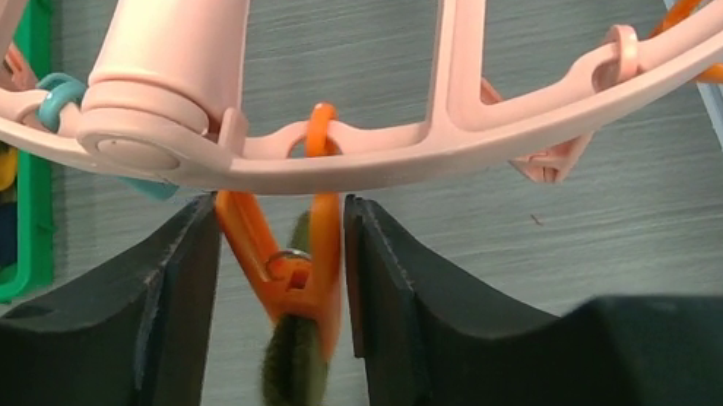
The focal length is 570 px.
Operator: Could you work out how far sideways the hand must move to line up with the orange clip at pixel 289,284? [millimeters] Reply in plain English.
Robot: I'd say 2 mm to the right.
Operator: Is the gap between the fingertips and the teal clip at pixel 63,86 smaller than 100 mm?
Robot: yes
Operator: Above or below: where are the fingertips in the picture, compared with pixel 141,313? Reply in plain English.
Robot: In the picture, the fingertips are above pixel 141,313.
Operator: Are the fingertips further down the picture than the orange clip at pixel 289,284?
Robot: No.
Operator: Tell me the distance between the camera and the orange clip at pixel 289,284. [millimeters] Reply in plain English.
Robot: Maybe 140 mm.
